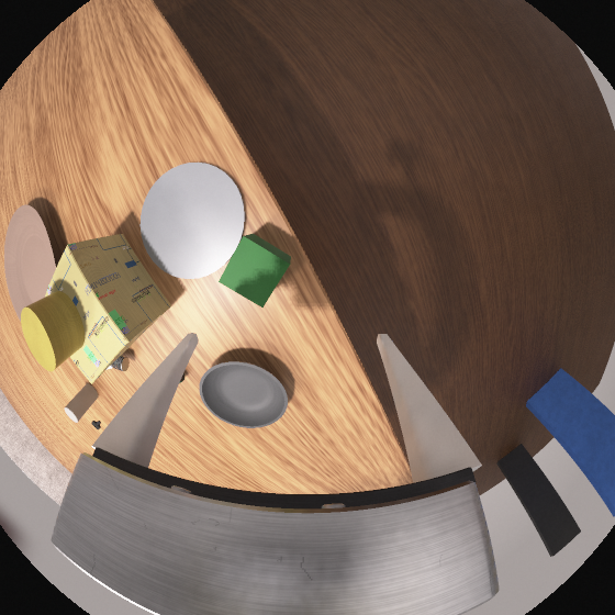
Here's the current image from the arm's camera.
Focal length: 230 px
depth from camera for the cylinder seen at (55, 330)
Close to 89mm.
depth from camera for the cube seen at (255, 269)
Close to 148mm.
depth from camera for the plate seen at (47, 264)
Close to 155mm.
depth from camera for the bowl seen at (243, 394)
Close to 223mm.
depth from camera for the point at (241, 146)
Close to 147mm.
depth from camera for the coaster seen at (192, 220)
Close to 162mm.
